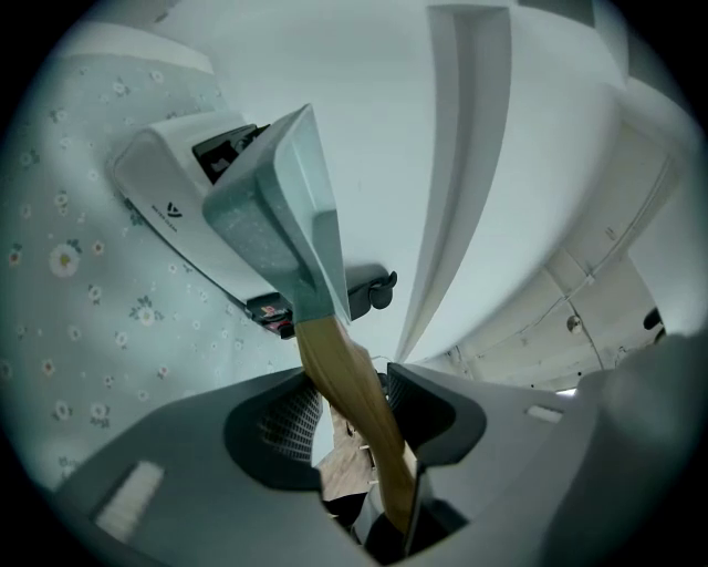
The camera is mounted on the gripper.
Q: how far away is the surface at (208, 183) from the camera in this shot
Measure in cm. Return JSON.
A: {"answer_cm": 9.5}
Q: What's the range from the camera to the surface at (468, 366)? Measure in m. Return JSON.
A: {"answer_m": 3.347}
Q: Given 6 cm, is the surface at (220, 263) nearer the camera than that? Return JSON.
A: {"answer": false}
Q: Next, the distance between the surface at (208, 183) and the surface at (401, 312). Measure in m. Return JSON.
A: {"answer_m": 1.507}
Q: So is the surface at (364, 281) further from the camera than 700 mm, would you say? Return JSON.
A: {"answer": true}
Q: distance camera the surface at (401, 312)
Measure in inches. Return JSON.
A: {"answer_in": 57.3}
